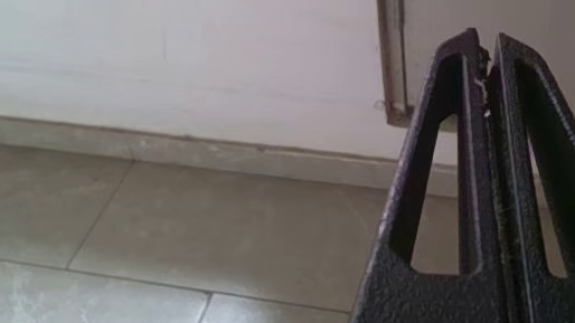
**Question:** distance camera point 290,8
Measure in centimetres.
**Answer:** approx. 127.1 cm

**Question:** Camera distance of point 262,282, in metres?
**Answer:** approx. 1.434 m

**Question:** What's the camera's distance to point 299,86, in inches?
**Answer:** approx. 55.4 in

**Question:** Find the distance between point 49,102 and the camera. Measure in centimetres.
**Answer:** approx. 167.9 cm

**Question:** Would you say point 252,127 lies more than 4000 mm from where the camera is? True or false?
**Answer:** false

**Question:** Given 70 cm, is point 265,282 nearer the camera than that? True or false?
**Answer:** false

